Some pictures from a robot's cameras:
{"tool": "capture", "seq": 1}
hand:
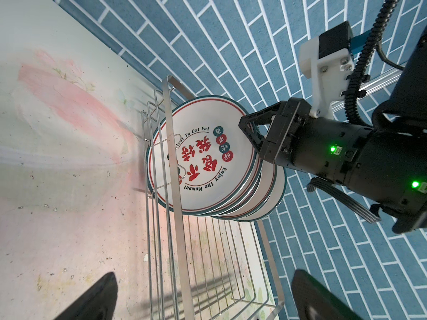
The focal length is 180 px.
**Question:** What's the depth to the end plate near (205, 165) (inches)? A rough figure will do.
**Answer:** about 12 in

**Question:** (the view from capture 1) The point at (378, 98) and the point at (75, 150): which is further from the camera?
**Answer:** the point at (378, 98)

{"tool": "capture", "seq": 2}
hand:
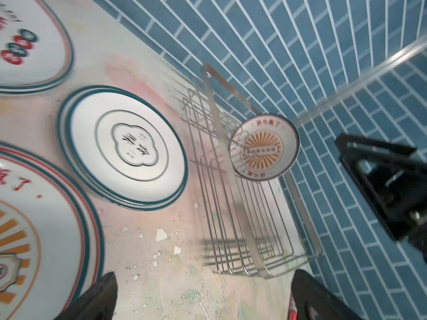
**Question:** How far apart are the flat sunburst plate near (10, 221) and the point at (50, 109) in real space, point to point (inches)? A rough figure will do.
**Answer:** about 6 in

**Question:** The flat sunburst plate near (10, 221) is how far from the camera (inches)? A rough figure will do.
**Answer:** about 6 in

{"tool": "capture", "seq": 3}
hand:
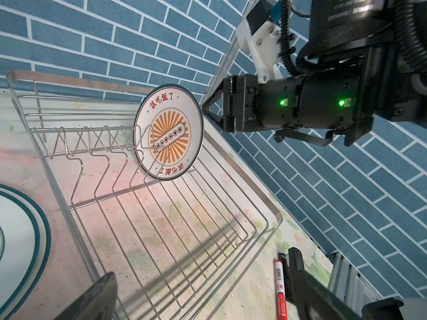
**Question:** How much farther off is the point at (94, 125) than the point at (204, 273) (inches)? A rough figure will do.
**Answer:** about 4 in

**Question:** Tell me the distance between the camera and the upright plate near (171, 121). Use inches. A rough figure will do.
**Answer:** about 15 in

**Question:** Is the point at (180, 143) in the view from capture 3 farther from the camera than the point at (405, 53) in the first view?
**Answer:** no

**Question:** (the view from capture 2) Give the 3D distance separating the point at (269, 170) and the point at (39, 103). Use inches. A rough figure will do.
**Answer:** about 17 in

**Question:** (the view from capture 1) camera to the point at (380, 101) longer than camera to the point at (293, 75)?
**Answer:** yes

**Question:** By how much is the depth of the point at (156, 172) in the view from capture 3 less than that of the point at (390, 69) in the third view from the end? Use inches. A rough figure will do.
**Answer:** 12 in

